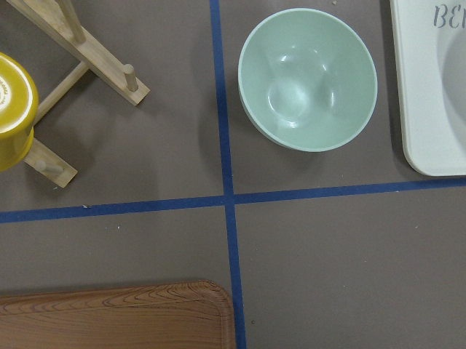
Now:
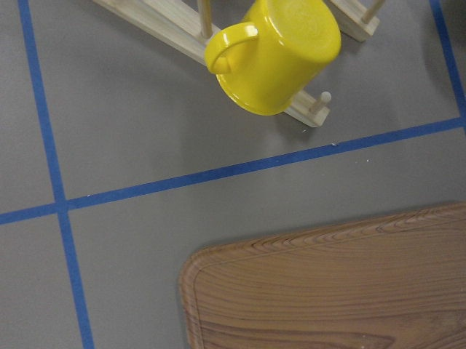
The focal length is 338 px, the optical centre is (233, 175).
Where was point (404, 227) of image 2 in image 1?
[134, 303]
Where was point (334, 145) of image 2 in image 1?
[86, 207]
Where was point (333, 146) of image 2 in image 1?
[84, 208]
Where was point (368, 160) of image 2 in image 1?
[119, 227]
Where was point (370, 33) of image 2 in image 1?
[136, 101]
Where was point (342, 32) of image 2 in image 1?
[119, 94]
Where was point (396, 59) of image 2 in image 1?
[169, 128]
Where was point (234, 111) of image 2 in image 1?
out of view
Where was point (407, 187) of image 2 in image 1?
[155, 260]
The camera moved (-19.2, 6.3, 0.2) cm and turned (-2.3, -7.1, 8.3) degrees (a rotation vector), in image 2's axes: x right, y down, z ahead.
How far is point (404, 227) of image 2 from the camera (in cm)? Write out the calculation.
Match in image 1: (134, 303)
Lens distortion: small
Corrected for the turn = (134, 303) rotated by (2.3, 7.1, -8.3) degrees = (197, 294)
Disparity in x = 197 - 404 = -207 px
Pixels from centre = 197 - 233 = -36 px
Depth = (focal length · move right - pixels from centre · move ahead) / disparity = (338 · (-19.2) - (-36) · 0.2) / (-207) = (-6489.6 - (-7.2)) / (-207) = -6482.4 / (-207) = 31.3 cm
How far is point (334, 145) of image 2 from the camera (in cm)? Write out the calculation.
Match in image 1: (86, 207)
Lens distortion: small
Corrected for the turn = (86, 207) rotated by (2.3, 7.1, -8.3) degrees = (139, 209)
Disparity in x = 139 - 334 = -195 px
Pixels from centre = 139 - 233 = -94 px
Depth = (focal length · move right - pixels from centre · move ahead) / disparity = (338 · (-19.2) - (-94) · 0.2) / (-195) = (-6489.6 - (-18.8)) / (-195) = -6470.8 / (-195) = 33.2 cm
